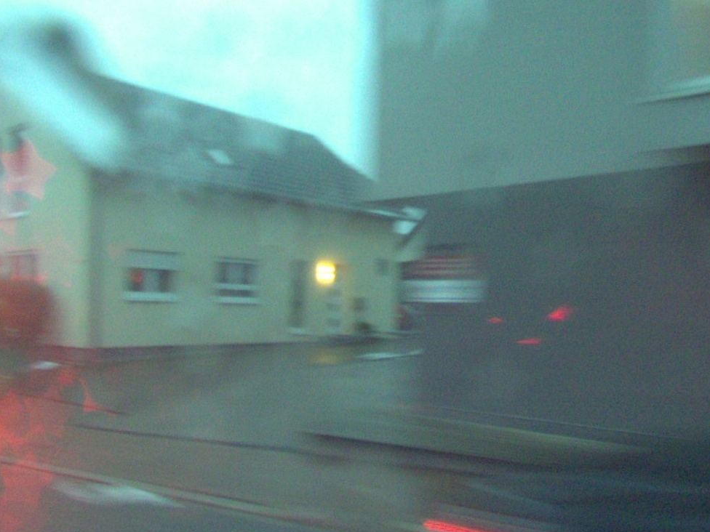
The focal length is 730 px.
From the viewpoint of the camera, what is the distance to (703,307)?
6.61m

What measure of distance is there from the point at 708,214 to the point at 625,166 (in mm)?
808

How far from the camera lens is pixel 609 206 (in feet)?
23.5

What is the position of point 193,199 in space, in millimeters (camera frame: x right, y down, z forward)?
(-4001, -1593, 17665)

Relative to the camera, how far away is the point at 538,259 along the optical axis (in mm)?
7562

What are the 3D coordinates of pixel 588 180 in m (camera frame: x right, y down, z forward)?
(2.14, -0.75, 7.30)

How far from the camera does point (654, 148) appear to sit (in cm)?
696

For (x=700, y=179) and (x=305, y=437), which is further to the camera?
(x=305, y=437)

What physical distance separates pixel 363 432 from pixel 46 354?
10.3m

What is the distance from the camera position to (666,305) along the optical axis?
6.78 m

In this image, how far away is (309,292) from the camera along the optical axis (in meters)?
21.2

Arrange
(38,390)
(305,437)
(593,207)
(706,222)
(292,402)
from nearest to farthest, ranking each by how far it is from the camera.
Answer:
(706,222) < (593,207) < (305,437) < (292,402) < (38,390)

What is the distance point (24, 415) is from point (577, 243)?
8910 millimetres

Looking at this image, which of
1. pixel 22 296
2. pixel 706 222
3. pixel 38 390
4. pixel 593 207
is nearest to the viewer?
pixel 706 222

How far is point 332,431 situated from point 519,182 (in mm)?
3127

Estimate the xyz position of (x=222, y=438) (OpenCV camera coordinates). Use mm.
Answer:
(-1667, 2107, 8868)

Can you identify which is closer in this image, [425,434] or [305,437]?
[425,434]

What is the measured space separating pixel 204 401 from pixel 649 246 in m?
6.99

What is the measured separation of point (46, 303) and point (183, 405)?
611cm

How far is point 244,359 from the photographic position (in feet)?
53.4

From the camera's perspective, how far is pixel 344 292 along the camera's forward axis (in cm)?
2275

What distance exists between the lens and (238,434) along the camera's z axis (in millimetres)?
8875
